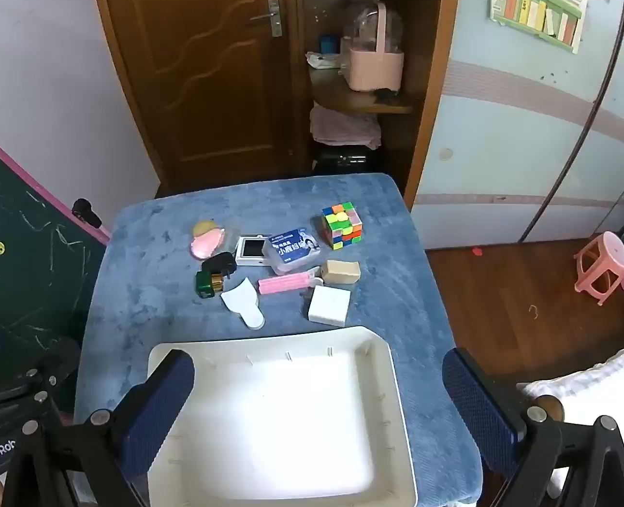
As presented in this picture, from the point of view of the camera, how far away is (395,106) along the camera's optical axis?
0.803 meters

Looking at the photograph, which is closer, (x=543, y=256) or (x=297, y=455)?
(x=297, y=455)

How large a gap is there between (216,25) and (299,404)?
4.547 ft

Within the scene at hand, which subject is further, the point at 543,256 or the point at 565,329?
the point at 543,256

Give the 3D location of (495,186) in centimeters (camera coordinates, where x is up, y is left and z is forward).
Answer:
(27.3, -72.3, 100.0)

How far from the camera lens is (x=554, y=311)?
3.585 ft

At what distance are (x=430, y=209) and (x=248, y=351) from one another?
0.963 metres

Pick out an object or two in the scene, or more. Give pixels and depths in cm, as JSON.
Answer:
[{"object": "white scraper", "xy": [243, 303], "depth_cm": 45.5}, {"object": "pink compact", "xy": [207, 240], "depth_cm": 52.5}, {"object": "pink bar", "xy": [283, 284], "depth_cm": 47.0}, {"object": "small table", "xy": [146, 262], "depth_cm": 53.0}, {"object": "brown door", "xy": [199, 45], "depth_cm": 102.0}, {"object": "white square charger", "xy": [328, 306], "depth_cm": 43.5}]

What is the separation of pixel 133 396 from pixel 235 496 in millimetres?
365

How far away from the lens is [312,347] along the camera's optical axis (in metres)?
0.384

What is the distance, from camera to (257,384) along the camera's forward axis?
1.289ft

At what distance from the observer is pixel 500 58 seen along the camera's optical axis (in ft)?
1.892

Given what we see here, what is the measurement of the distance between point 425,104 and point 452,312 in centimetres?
83.9

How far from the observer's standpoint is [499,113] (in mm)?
736

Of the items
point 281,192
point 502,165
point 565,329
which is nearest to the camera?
point 281,192

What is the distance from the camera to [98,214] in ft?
3.324

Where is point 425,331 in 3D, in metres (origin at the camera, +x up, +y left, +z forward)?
(-0.121, -0.175, 0.429)

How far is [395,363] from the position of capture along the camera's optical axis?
15.91 inches
